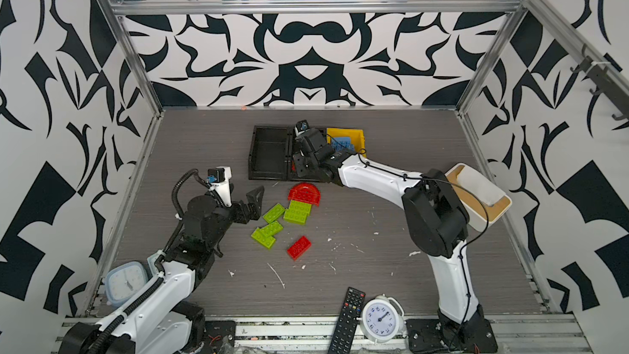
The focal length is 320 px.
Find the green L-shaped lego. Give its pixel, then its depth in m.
(265, 235), 0.892 m
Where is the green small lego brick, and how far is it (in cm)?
(275, 211), 96.1 cm
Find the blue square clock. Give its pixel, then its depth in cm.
(122, 280), 80.9 cm
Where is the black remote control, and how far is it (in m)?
(352, 305), 0.792 m
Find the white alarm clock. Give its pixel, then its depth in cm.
(382, 320), 75.9 cm
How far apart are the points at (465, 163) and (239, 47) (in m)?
0.821
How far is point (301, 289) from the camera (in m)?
0.831
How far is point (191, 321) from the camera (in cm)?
64.4
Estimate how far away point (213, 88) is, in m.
1.212
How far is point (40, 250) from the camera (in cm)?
71.4
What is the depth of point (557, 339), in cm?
76.9
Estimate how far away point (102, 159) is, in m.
0.945
